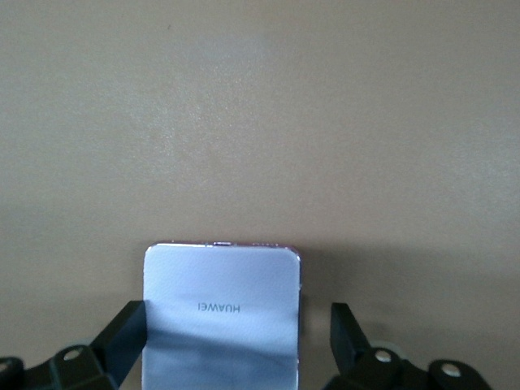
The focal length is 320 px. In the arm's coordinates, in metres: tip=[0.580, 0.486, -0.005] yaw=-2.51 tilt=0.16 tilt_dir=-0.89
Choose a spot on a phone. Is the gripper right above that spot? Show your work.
Phone: pixel (223, 300)
Going straight down, the gripper lands at: (241, 310)
Gap right in the image ≈ -0.008 m
Gap up in the image ≈ 0.012 m
Image right, in the arm's axes = (cos(yaw), sin(yaw)) = (cos(-2.51), sin(-2.51)) = (-0.807, -0.590)
Image up, in the arm's axes = (-sin(yaw), cos(yaw)) = (0.590, -0.807)
Move = gap right × image right + gap up × image up = -0.008 × (-0.807, -0.590) + 0.012 × (0.590, -0.807) = (0.014, -0.005) m
Goal = tip + move = (0.580, 0.486) + (0.014, -0.005) = (0.594, 0.481) m
Length of the move = √(0.014² + (-0.005)²) = 0.015 m
Lined up (within 0.02 m)? 0.015 < 0.02, so yes
